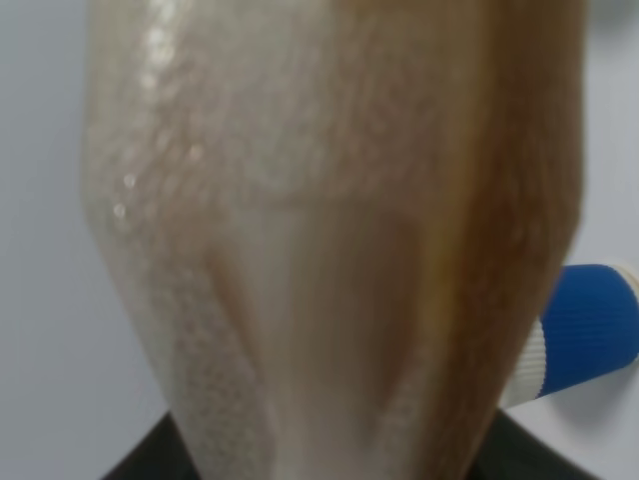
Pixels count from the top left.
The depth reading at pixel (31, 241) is 46.4 cm.
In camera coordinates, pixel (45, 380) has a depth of 47.2 cm.
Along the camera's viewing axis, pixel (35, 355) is 47.1 cm out.
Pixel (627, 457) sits 32.8 cm from the camera.
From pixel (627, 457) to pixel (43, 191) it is 42.3 cm.
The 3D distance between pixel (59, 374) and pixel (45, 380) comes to 1.2 cm.
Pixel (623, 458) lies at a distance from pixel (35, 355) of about 40.8 cm.
